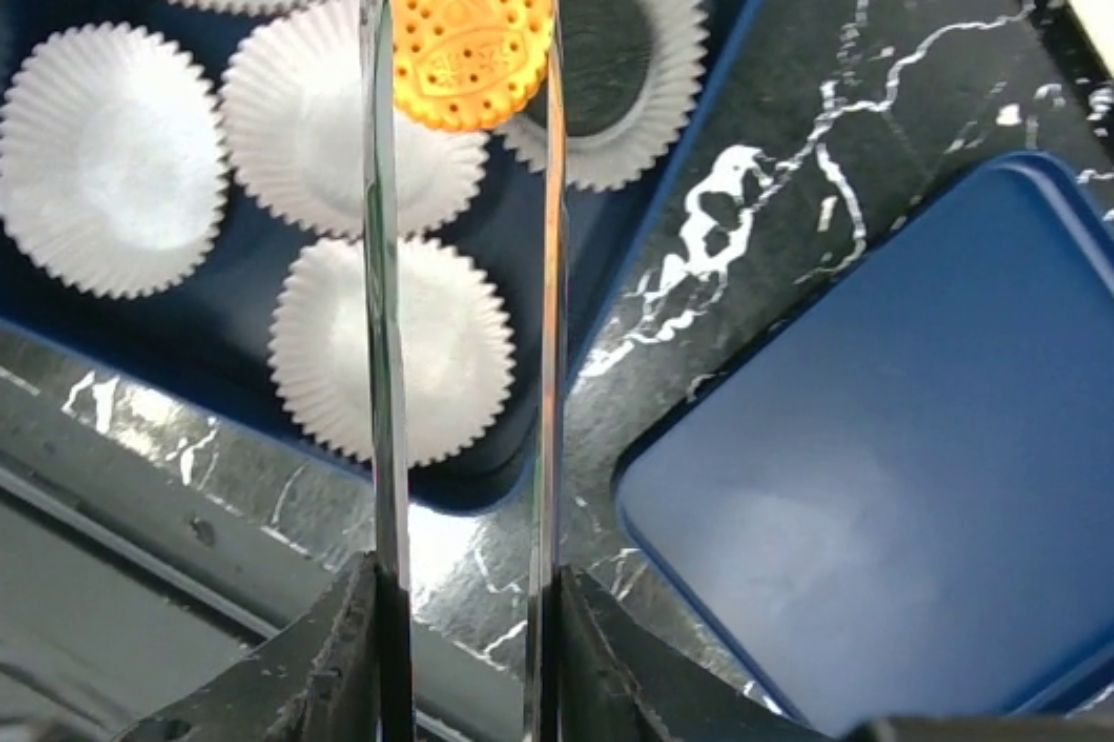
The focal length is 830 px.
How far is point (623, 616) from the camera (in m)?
0.114
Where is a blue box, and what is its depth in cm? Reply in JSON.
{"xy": [192, 339], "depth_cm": 28.2}
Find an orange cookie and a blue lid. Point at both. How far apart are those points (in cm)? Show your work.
Orange cookie: at (471, 17), depth ≈ 18.4 cm
Blue lid: at (898, 507), depth ≈ 29.9 cm
Gap in the image plane ≈ 19.2 cm
Depth gap = 29.9 − 18.4 = 11.5 cm
Straight-line distance = √(gap in the image plane² + depth gap²) = √(19.2² + 11.5²) = 22.4 cm
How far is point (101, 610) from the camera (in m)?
0.309
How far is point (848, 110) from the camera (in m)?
0.267
